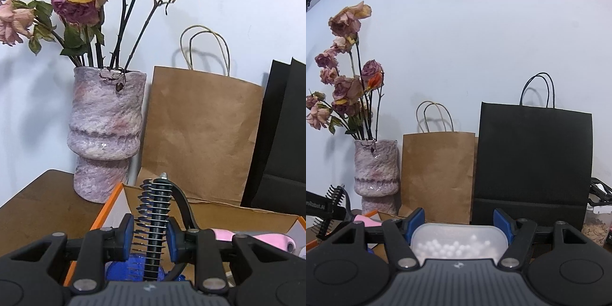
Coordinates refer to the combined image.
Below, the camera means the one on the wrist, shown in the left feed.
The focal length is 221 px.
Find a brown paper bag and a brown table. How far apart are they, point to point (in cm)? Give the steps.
Brown paper bag: pixel (199, 134), depth ≈ 37.3 cm
Brown table: pixel (13, 223), depth ≈ 30.0 cm
Gap across the image ≈ 34.1 cm
Depth gap = 37.3 - 30.0 = 7.3 cm
Distance = √(gap across the image² + depth gap²) = √(34.1² + 7.3²) = 34.9 cm
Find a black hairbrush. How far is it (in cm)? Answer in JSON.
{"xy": [156, 205], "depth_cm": 14.5}
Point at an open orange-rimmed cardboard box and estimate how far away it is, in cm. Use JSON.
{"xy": [110, 202], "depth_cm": 28.4}
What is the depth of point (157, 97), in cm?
38.7
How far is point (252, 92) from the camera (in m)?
0.339
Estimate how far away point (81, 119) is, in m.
0.332
